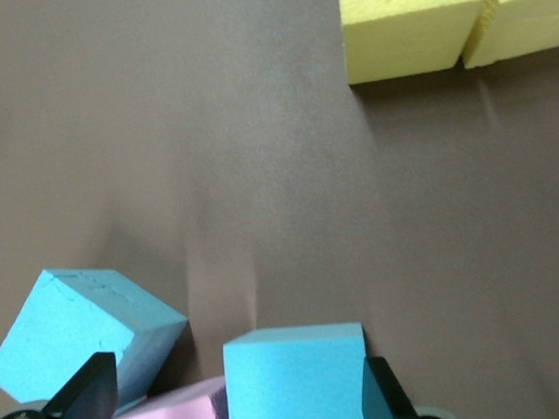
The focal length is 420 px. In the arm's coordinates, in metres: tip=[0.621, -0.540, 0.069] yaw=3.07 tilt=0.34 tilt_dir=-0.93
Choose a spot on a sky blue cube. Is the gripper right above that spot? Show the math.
Sky blue cube: pixel (296, 395)
Spot straight below the gripper: (247, 373)
Offset right in the picture ≈ 0.021 m
Offset up in the picture ≈ -0.009 m
Picture right, in the arm's axes = (cos(yaw), sin(yaw)) = (cos(3.07), sin(3.07)) = (-0.997, 0.072)
Picture up, in the arm's axes = (-sin(yaw), cos(yaw)) = (-0.072, -0.997)
Move = offset right × picture right + offset up × picture up = 0.021 × (-0.997, 0.072) + (-0.009) × (-0.072, -0.997) = (-0.020, 0.010) m
New position = tip + move = (0.621, -0.540) + (-0.020, 0.010) = (0.601, -0.530) m
Length of the move = √((-0.020)² + 0.010²) = 0.022 m
Lined up (within 0.02 m)? 0.022 ≥ 0.02, so no
